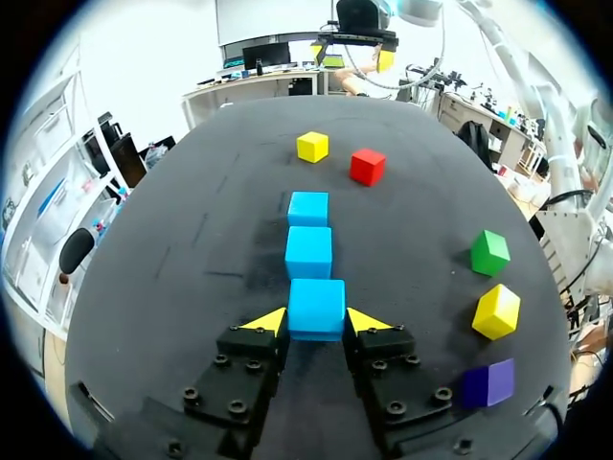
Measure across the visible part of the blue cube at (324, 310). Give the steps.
True span ≈ 3.0 cm
Edge pixels: (288, 309), (345, 311)
Span in pixels = √((345 - 288)² + (311 - 309)²) = 57 px
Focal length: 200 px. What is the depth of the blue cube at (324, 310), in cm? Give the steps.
Depth = focal length × true span / span in pixels = 200 × 3.0 / 57 = 10.5 cm
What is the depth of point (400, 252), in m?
0.165
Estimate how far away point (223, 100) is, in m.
2.448
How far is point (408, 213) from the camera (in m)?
0.196
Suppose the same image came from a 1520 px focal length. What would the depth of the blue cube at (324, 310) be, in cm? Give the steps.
Depth = focal length × true span / span in pixels = 1520 × 3.0 / 57 = 80.0 cm
